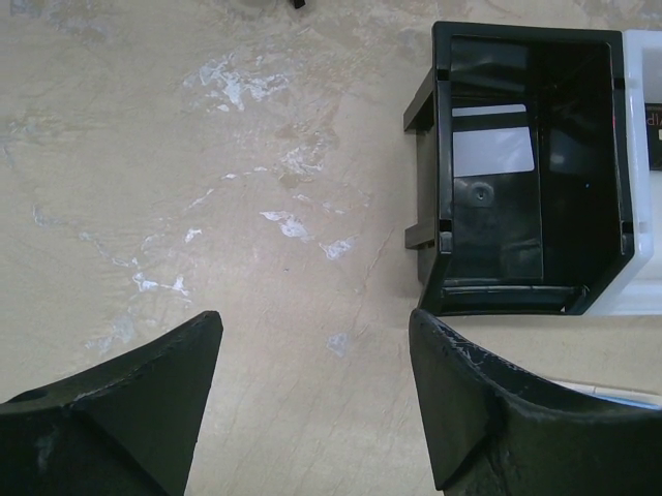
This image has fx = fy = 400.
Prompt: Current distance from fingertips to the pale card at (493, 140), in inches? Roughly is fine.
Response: 9

